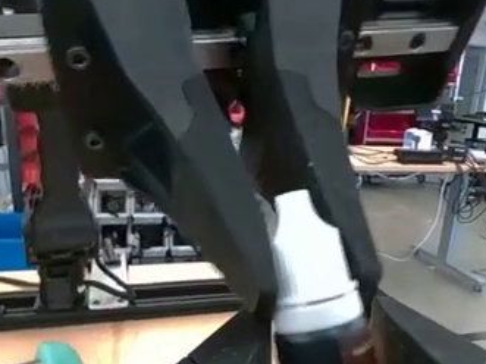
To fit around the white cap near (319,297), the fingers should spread 1.3 cm.
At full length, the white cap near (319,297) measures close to 2.3 cm.
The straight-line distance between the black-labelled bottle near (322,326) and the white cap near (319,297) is 0.5 cm.
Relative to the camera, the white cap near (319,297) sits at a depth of 8.8 cm.
